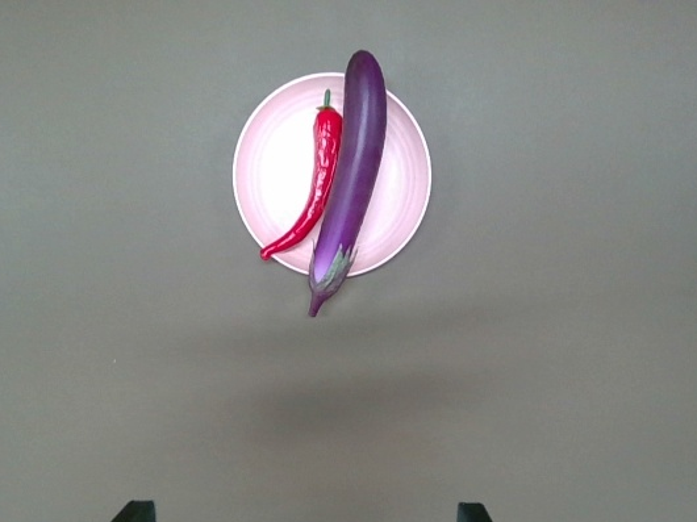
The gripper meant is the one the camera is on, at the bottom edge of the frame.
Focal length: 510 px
Find the distance between the pink plate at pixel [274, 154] and the camera. A rough figure will do.
20 inches
Find the distance between the purple eggplant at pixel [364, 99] and the camera. A rough figure will do.
17 inches
Find the distance between the red chili pepper and the camera. A rough figure will do.
19 inches
From the wrist cam's point of view, where is the purple eggplant relative to the gripper's aim, horizontally and vertically? A rough figure will do.
1 inch to the right; 9 inches up
The pink plate sits on which side of the fingers, left or right?
left
